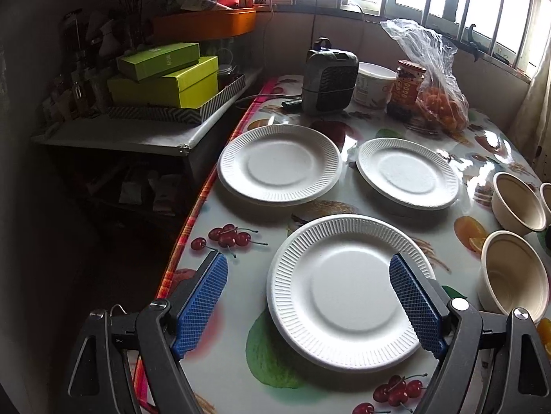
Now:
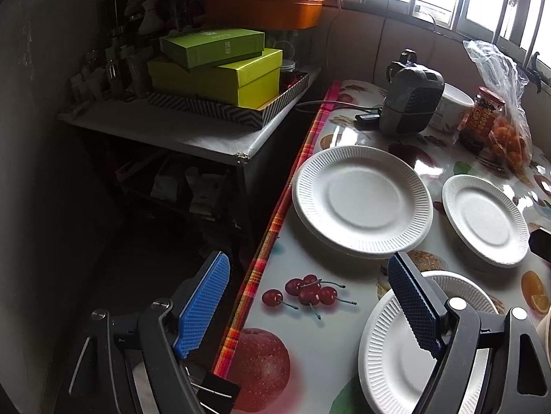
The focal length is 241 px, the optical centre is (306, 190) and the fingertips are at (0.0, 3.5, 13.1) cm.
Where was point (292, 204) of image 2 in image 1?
[217, 174]
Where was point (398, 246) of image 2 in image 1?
[305, 195]
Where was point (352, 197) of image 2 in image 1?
[268, 164]
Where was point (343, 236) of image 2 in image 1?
[258, 193]
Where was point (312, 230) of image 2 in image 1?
[232, 191]
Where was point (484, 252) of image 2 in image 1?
[404, 199]
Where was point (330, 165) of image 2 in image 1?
[251, 142]
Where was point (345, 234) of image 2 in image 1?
[260, 191]
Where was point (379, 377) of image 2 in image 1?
[288, 306]
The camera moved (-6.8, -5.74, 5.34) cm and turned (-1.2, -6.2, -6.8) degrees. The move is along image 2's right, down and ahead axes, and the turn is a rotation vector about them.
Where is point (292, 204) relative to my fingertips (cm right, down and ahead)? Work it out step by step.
Match in image 1: (217, 174)
Lens distortion: too large to triangulate
Depth ≈ 28.5 cm
Right of the camera = (x − centre x) × depth ÷ focal length = (292 − 306) × 28.5 ÷ 241 = -1.7 cm
Down from the camera = (y − centre y) × depth ÷ focal length = (204 − 190) × 28.5 ÷ 241 = 1.7 cm
From the fingertips = (right, down, depth) − fingertips = (-1.7, 1.7, 28.5) − (0.0, 3.5, 13.1) = (-1.7, -1.8, 15.4) cm
If I closed now, would that point be between the fingertips? no
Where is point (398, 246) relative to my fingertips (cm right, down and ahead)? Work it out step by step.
Match in image 1: (305, 195)
Lens distortion: too large to triangulate
Depth ≈ 23.7 cm
Right of the camera ≈ 9.7 cm
Down from the camera ≈ 5.8 cm
From the fingertips = (right, down, depth) − fingertips = (9.7, 5.8, 23.7) − (0.0, 3.5, 13.1) = (9.7, 2.3, 10.6) cm
If I closed now, would that point be between the fingertips? no
